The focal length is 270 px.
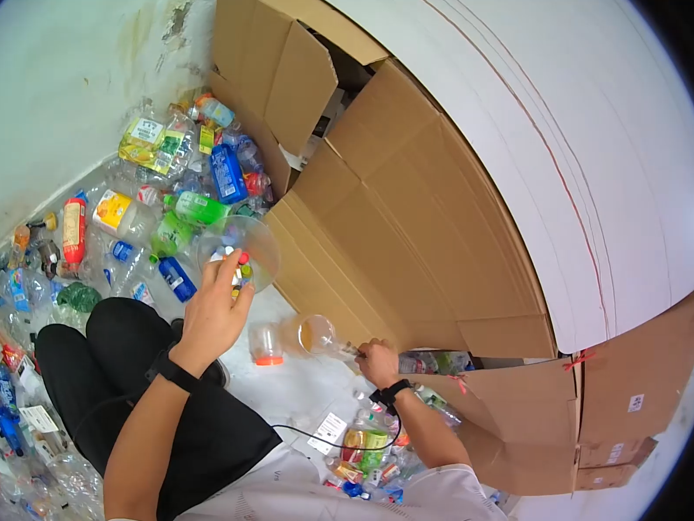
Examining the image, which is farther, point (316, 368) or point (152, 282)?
point (316, 368)

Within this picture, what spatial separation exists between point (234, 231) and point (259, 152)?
10.41 inches

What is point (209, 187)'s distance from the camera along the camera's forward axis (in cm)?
74.3

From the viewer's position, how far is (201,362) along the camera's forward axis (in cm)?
26.7

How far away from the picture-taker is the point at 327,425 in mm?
847

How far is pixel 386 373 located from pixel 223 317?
0.364 metres

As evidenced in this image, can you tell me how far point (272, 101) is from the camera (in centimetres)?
52.4

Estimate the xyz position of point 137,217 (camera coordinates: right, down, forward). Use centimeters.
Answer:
(-63.1, -13.7, 62.4)

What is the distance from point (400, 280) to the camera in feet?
2.391

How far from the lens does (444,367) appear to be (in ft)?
3.677

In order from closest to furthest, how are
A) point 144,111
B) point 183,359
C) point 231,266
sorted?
point 183,359
point 231,266
point 144,111

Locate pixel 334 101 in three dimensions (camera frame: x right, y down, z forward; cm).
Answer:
(-2.2, -41.5, 61.2)

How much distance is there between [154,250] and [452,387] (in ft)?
4.018

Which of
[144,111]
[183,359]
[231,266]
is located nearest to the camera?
[183,359]

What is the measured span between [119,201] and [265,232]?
19.41 inches

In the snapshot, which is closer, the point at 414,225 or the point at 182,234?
the point at 414,225

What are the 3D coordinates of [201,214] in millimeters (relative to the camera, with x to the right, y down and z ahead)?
(-395, -128, 647)

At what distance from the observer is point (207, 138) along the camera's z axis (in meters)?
0.695

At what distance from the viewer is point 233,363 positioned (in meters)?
0.749

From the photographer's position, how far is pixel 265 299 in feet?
2.972

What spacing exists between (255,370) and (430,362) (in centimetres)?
76.3

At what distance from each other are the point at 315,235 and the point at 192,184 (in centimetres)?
41.8

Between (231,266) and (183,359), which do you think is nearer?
(183,359)
